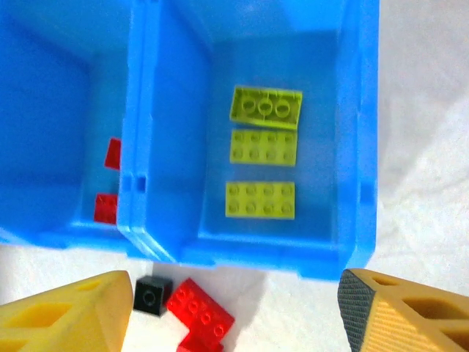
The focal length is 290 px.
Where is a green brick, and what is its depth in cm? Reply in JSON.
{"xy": [258, 147], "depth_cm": 27.9}
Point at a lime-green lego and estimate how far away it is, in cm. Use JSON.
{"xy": [250, 199], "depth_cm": 26.9}
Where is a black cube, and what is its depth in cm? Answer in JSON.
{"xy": [154, 290], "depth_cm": 28.6}
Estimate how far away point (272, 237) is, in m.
0.28
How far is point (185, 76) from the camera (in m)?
0.25
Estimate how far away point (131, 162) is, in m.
0.20
